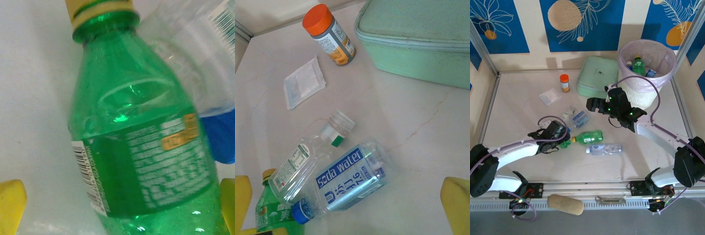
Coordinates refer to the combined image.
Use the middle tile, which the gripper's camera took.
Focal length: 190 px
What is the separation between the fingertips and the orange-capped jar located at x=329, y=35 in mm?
291 millimeters
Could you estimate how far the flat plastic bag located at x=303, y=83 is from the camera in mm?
430 millimeters
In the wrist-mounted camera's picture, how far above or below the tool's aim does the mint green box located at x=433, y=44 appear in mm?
up 49 millimeters
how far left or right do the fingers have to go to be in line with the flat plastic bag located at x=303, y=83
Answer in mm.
left 93 millimeters
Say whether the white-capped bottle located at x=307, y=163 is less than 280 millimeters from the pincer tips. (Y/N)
Y
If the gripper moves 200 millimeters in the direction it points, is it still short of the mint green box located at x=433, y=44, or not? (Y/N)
N
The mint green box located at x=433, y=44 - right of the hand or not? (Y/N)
Y
